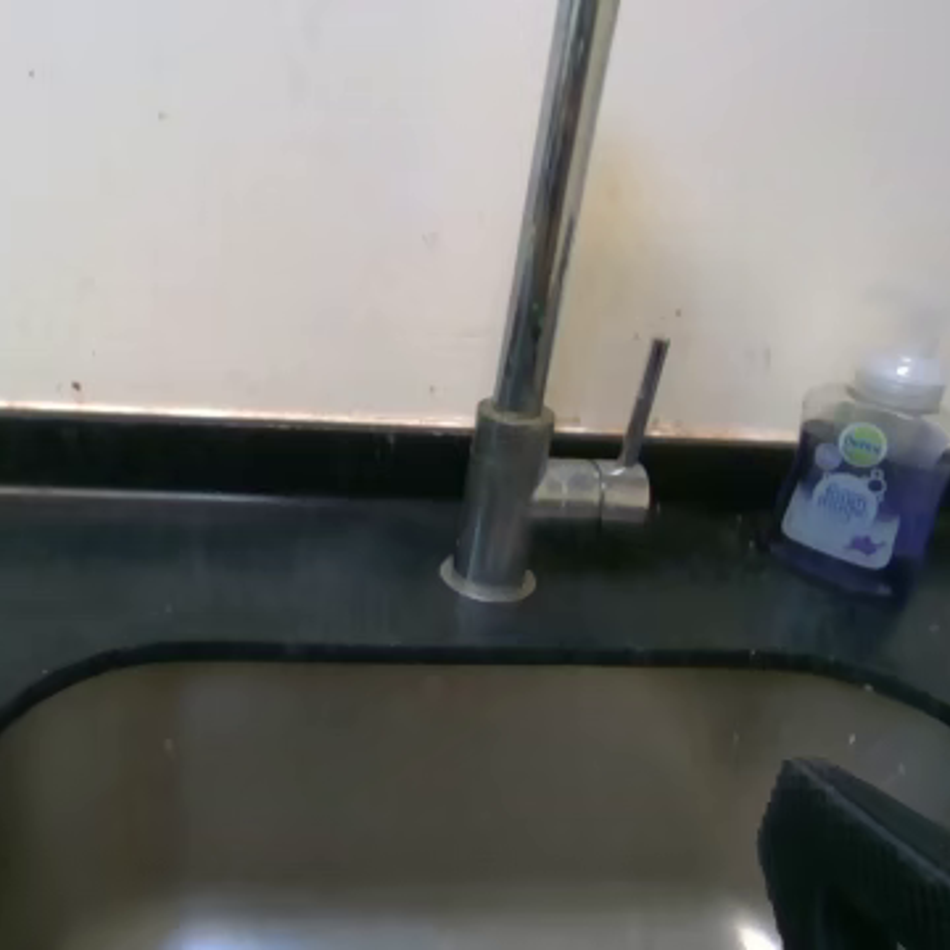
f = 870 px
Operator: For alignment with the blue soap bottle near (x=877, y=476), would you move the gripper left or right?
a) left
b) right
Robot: b
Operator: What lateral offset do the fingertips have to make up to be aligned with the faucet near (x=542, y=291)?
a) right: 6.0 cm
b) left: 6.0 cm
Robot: a
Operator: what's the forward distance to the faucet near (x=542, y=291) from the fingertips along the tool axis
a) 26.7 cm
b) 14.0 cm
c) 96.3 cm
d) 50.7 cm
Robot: a
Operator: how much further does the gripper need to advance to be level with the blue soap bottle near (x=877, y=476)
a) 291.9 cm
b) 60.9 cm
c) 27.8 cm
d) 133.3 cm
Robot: c
